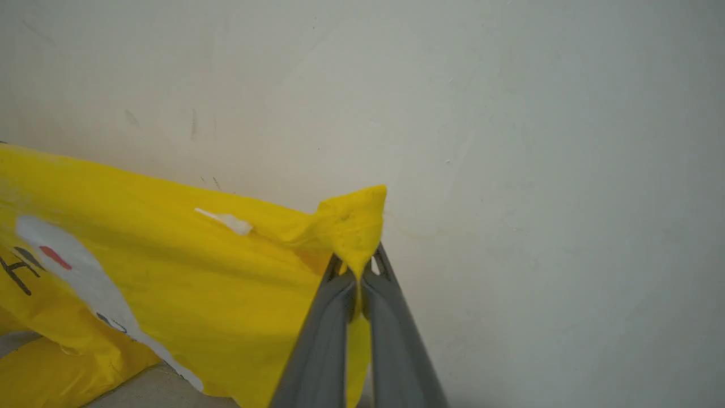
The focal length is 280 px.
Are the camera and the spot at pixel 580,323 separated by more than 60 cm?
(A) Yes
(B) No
(B)
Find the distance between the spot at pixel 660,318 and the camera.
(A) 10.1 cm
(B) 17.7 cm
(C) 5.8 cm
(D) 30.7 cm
(D)
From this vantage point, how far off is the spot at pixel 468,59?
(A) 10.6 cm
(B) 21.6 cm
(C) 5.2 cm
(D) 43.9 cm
(B)
